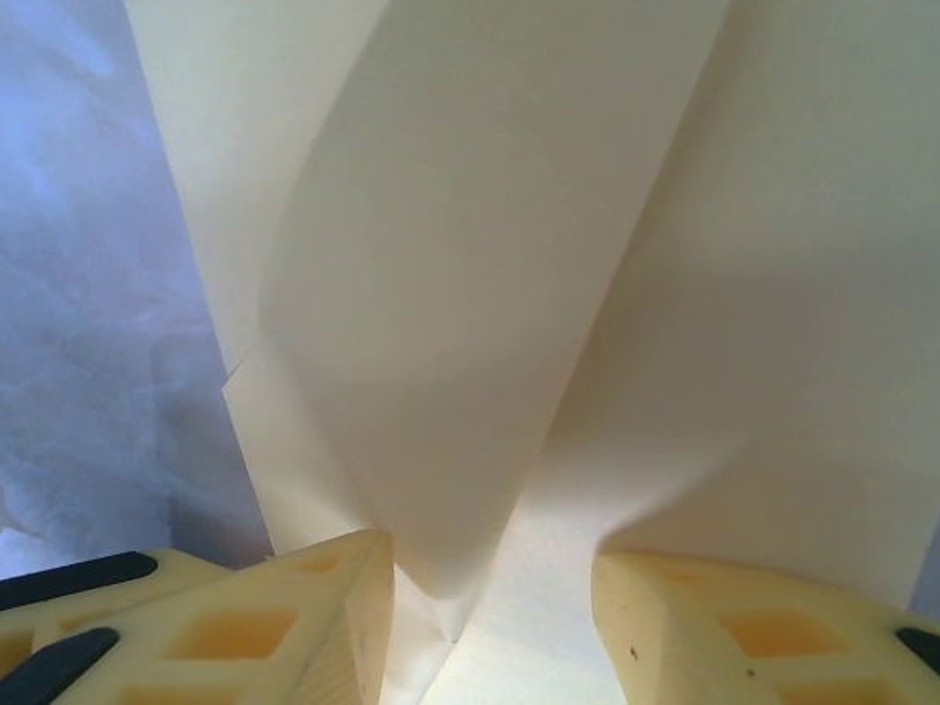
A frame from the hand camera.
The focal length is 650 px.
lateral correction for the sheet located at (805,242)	0.026 m right
